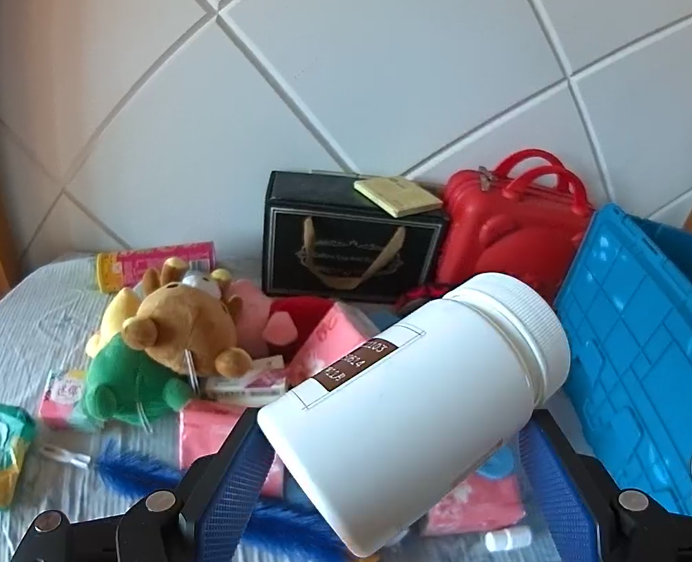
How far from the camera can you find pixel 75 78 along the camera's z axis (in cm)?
55.2

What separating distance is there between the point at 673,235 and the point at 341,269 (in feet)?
1.790

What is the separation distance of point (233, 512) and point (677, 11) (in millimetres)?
976

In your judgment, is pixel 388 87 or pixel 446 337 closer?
pixel 446 337

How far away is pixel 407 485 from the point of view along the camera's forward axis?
0.089m

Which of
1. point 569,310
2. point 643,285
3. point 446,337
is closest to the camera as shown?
point 446,337

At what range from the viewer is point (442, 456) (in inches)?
3.67

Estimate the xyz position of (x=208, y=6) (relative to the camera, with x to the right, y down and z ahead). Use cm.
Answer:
(-22.1, -41.4, 52.4)

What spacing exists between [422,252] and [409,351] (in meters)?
0.579

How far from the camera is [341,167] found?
71.7cm

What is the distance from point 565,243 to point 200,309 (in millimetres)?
549

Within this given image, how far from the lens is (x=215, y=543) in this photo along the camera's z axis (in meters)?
0.076

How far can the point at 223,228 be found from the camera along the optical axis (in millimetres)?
767

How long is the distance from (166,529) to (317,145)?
67.6 centimetres

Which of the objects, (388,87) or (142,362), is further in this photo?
(388,87)

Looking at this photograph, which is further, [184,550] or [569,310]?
[569,310]

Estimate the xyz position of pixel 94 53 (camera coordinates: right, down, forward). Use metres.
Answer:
(-0.422, -0.371, 0.534)

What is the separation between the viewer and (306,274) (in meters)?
0.680

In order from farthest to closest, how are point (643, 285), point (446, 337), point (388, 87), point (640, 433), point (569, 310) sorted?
point (388, 87), point (569, 310), point (643, 285), point (640, 433), point (446, 337)

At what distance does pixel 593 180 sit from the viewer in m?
0.755

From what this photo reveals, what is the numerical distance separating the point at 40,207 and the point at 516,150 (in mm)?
930

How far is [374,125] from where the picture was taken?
67.3cm

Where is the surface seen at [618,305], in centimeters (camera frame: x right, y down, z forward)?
(33.8, 2.7, 45.1)
